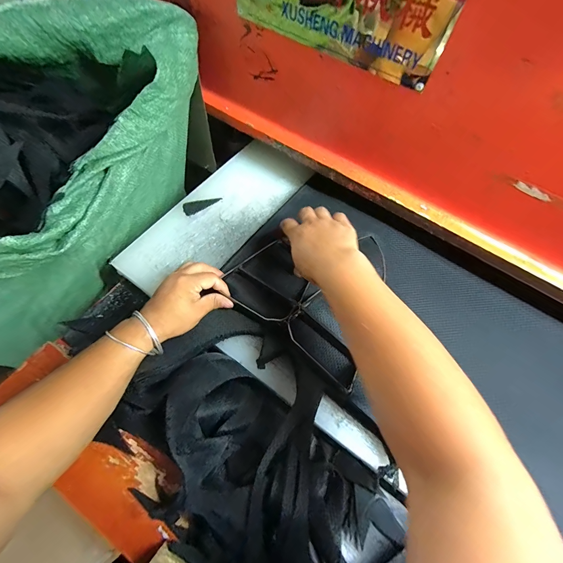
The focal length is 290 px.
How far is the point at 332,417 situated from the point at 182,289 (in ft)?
0.859

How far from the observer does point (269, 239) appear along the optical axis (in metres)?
0.485

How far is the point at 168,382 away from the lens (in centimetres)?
39.7

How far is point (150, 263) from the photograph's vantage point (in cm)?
48.2

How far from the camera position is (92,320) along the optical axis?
18.22 inches

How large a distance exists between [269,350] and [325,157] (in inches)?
13.40

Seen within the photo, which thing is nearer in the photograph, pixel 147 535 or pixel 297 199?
pixel 147 535

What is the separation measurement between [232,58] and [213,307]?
0.391 meters

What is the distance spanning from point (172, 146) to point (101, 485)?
0.524 metres

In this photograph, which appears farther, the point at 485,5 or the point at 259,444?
the point at 259,444

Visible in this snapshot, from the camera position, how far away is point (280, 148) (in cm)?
51.3

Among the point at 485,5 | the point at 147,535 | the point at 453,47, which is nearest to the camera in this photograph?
the point at 485,5

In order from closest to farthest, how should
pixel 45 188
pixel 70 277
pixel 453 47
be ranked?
1. pixel 453 47
2. pixel 45 188
3. pixel 70 277

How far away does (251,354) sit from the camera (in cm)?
43.0

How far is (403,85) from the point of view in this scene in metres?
0.358

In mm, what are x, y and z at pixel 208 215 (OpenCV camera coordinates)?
(-133, -119, 536)

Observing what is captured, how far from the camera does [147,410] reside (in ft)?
1.257

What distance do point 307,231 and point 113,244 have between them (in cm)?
36.1

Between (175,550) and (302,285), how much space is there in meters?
0.343

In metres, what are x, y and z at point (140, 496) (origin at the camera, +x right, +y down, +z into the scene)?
(-0.173, 0.264, 0.362)

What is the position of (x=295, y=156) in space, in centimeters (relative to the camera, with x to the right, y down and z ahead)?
(2.5, -21.8, 51.4)

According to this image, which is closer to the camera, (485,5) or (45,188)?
(485,5)

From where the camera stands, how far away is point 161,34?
0.399 metres
